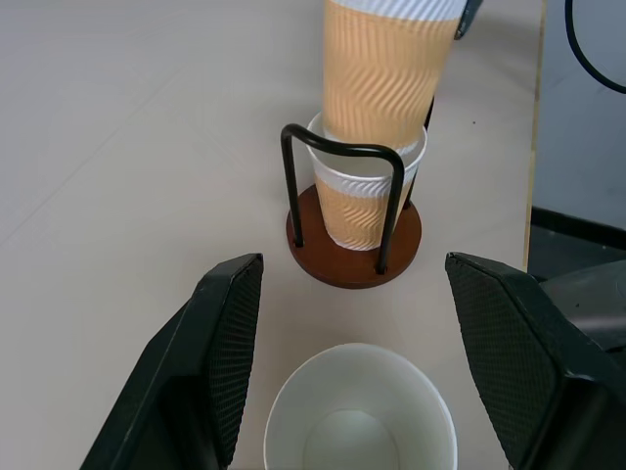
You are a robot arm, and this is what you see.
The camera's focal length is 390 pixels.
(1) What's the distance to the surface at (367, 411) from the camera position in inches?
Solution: 8.6 inches, roughly.
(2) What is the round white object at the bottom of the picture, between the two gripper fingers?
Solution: An open white container, likely a cup
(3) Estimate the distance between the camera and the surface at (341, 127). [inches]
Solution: Approximately 8.0 inches.
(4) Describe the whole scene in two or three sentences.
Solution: Two dark gripper fingers reach in over a pale tabletop, with a round, open white container between them. Beyond it, a tan and white paper cup sits in a holder with a round brown base and black rails, and another similar cup is above it, partly inside it. The table's edge runs down the right side, with a black cable visible past it.
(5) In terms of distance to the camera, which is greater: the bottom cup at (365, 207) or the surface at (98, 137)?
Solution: I'd go with the surface at (98, 137).
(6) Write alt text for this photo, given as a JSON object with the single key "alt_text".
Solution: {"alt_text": "View past two black gripper fingers of a white round container and tan paper cups in a brown-based holder on a pale table."}
